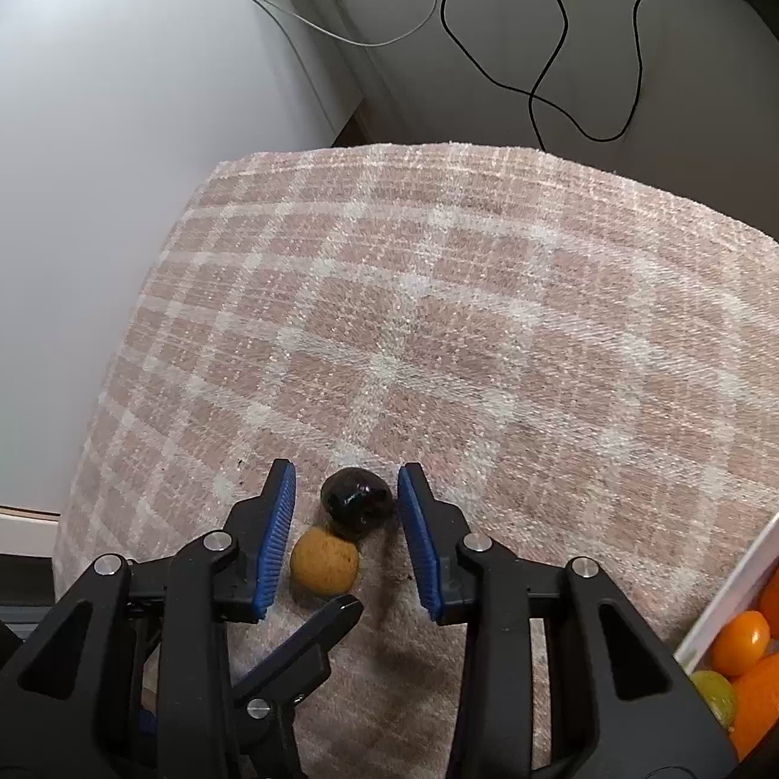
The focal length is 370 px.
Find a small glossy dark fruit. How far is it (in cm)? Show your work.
Location: (355, 496)
Opposite edges: (330, 518), (383, 480)
Size in the image = sqrt((383 - 330)^2 + (518 - 480)^2) = 65 px
Actual size ≈ 2.3 cm
Distance from the camera = focal length * actual size / size in the image = 370 * 2.3 / 65 = 13.1 cm
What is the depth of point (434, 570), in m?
0.072
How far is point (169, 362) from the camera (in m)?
0.205
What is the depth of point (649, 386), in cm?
10.1
